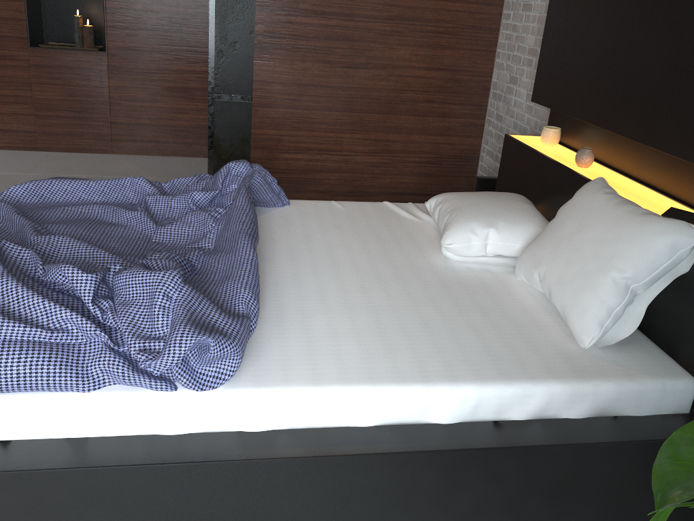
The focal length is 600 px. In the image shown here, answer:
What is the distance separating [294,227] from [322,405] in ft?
3.56

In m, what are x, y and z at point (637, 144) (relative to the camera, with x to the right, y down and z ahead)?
(1.12, -0.45, 2.29)

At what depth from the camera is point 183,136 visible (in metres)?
4.81

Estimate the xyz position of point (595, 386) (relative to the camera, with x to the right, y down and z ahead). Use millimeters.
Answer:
(652, 329, 1618)

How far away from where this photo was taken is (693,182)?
2.01 meters

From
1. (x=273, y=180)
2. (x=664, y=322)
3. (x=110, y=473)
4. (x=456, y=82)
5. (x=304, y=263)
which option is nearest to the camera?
(x=110, y=473)

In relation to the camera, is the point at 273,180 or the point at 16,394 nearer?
the point at 16,394

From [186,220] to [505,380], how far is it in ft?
3.82

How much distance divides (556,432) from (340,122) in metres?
2.58

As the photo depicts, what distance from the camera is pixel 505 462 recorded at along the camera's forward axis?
5.02 feet

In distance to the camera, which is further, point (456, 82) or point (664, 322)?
point (456, 82)

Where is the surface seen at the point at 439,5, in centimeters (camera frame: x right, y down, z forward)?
(56, -154, 352)

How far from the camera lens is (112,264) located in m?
1.78

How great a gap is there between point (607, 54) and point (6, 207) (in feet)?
7.41

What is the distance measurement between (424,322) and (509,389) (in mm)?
344

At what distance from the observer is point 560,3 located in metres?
2.60

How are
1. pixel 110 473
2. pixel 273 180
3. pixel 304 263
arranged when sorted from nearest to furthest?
1. pixel 110 473
2. pixel 304 263
3. pixel 273 180

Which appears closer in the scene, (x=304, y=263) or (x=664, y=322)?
(x=664, y=322)

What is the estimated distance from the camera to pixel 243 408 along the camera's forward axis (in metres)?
1.46

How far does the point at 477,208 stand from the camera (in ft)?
7.59

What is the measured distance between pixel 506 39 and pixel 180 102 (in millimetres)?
2565

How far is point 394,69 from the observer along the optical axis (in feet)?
12.0

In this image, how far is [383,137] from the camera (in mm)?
3814
